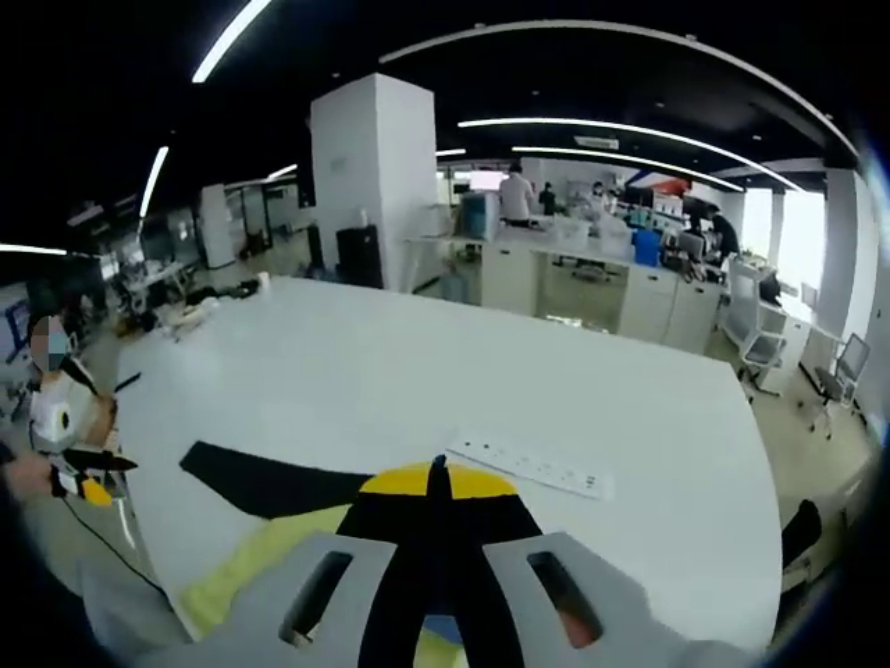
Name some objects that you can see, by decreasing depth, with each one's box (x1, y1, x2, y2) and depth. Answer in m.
1. black suitcase: [337, 225, 384, 289]; 2.644 m
2. white cabinet: [481, 244, 542, 316]; 2.288 m
3. white cabinet: [617, 266, 677, 344]; 1.737 m
4. blue box: [634, 230, 661, 267]; 1.721 m
5. white power strip: [446, 436, 615, 501]; 0.477 m

